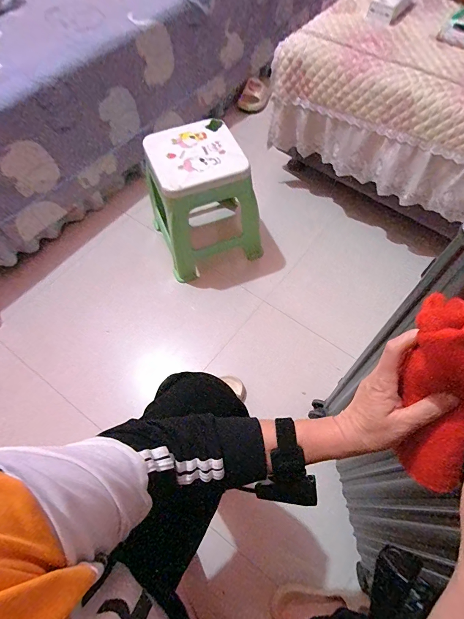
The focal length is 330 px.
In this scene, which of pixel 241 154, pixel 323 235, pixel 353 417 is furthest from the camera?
pixel 323 235

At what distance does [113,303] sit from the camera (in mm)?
1057

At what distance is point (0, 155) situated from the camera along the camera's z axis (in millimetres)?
945

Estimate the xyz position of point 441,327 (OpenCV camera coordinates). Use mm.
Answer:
(169, 17, 255)

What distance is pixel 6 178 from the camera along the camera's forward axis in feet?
3.193

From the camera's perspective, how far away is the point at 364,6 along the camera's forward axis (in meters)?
1.065

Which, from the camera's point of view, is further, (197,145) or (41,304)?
(41,304)

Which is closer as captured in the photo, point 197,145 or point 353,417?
point 353,417

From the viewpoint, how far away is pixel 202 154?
0.938m

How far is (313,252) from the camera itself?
113.8cm

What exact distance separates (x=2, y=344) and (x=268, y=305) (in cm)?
80.4

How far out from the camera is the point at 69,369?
1.011 m

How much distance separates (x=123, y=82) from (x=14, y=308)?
0.740 metres

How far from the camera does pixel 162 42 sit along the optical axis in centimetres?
113.5

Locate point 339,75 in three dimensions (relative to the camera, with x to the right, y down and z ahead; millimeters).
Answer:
(290, -604, 962)

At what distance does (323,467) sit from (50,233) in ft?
3.616

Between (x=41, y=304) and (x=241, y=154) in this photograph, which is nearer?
(x=241, y=154)

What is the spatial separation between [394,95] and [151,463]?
102.3 cm

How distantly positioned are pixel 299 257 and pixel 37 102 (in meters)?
0.826

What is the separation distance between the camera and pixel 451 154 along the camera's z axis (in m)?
0.869

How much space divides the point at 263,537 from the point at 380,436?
56.3cm

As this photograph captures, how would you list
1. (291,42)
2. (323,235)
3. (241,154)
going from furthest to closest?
(323,235), (291,42), (241,154)

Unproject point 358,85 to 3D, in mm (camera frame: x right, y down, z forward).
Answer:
(335, -570, 943)
